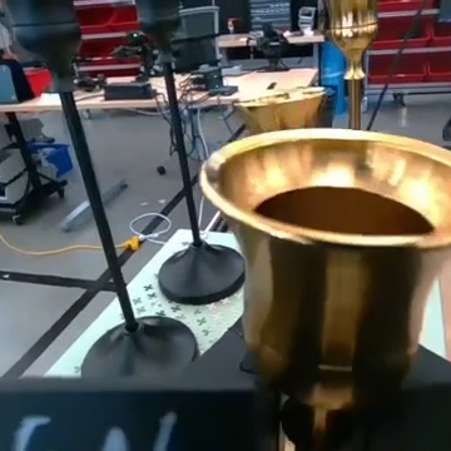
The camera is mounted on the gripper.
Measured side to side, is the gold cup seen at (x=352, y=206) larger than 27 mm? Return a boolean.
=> true
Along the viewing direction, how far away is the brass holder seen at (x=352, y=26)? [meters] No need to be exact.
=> ~0.20 m
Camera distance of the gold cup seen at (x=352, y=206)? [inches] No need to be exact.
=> ~4 in
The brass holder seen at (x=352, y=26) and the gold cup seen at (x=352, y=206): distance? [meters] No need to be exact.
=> ~0.14 m
